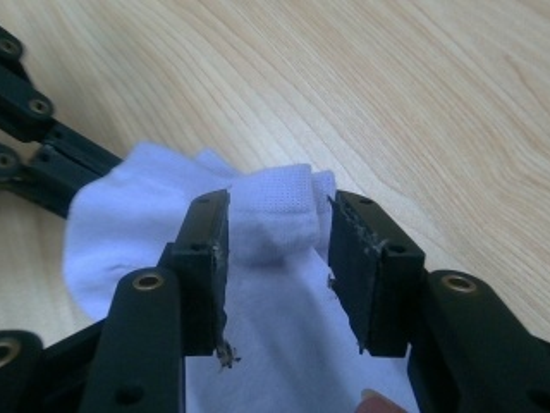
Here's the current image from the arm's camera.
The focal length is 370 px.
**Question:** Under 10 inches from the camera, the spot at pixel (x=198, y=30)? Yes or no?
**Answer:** Yes

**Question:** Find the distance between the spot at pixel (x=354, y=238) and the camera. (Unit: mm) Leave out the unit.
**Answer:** 87

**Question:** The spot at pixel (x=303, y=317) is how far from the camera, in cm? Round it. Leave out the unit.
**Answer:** 12

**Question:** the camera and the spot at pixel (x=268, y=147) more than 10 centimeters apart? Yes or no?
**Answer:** Yes

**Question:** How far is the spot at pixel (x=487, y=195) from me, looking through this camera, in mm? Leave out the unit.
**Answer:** 161

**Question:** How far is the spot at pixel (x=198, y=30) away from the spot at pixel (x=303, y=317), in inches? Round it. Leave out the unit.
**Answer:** 7

